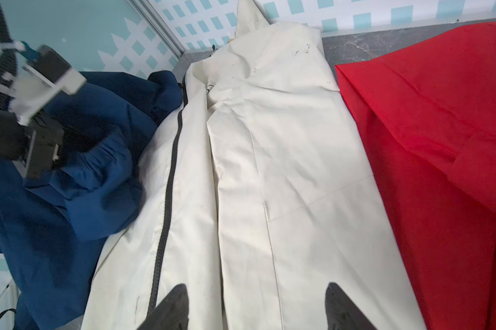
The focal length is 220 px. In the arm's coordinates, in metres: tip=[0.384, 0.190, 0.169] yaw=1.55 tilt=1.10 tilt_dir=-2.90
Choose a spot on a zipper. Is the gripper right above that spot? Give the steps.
Zipper: pixel (171, 173)
Going straight down, the gripper lands at: (318, 314)
Error right in the picture: about -0.181 m
Error up in the picture: about 0.166 m
Picture right, in the arm's axes = (cos(yaw), sin(yaw)) = (cos(1.55), sin(1.55)) = (0.021, 1.000)
Picture up, in the arm's axes = (-sin(yaw), cos(yaw)) = (-1.000, 0.021)
Move = error right * picture right + error up * picture up = -0.181 * (0.021, 1.000) + 0.166 * (-1.000, 0.021) = (-0.170, -0.178) m
Goal = tip + move = (0.384, 0.190) + (-0.170, -0.178) = (0.214, 0.012) m
Distance to move = sqrt((-0.170)^2 + (-0.178)^2) = 0.246 m
Lined up (within 0.02 m)? 0.246 >= 0.02, so no
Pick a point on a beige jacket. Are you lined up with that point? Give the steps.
Beige jacket: pixel (288, 158)
Going straight down, the gripper lands at: (318, 314)
Error right in the picture: about -0.010 m
Error up in the picture: about 0.141 m
Picture right, in the arm's axes = (cos(yaw), sin(yaw)) = (cos(1.55), sin(1.55)) = (0.021, 1.000)
Picture up, in the arm's axes = (-sin(yaw), cos(yaw)) = (-1.000, 0.021)
Move = error right * picture right + error up * picture up = -0.010 * (0.021, 1.000) + 0.141 * (-1.000, 0.021) = (-0.141, -0.007) m
Goal = tip + move = (0.384, 0.190) + (-0.141, -0.007) = (0.243, 0.183) m
Distance to move = sqrt((-0.141)^2 + (-0.007)^2) = 0.141 m
Lined up (within 0.02 m)? 0.141 >= 0.02, so no
